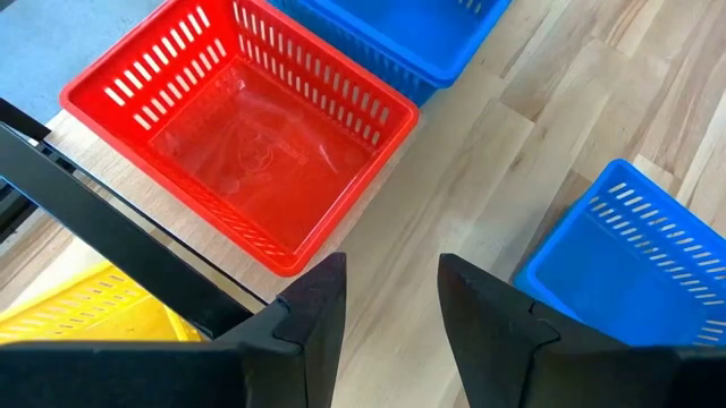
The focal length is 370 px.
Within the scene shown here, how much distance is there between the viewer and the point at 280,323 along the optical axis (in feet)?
0.21

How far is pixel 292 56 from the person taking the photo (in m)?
0.23

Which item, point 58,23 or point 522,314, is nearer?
point 522,314

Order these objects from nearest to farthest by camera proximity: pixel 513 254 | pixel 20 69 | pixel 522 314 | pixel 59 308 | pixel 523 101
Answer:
pixel 522 314 < pixel 59 308 < pixel 513 254 < pixel 523 101 < pixel 20 69

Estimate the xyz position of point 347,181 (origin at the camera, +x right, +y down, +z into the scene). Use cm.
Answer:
(-1.2, -1.7, 24.9)

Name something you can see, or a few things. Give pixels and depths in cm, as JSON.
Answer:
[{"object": "red basket", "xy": [245, 129], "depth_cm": 25.2}]

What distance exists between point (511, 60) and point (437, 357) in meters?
0.27

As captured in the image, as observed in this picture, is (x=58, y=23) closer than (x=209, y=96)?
No

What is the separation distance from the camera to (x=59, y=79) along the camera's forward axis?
3.907ft

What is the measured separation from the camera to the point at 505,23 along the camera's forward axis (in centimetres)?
34.9

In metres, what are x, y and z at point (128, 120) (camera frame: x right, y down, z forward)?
(-0.144, -0.053, 0.221)

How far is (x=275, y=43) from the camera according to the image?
8.98 inches

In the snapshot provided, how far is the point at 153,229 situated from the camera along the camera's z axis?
0.862ft

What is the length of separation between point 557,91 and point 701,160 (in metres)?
0.14

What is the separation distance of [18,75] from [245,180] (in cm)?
147.2

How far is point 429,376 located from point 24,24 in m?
1.71

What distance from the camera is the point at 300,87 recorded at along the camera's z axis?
0.818 feet

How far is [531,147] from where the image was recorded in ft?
1.03
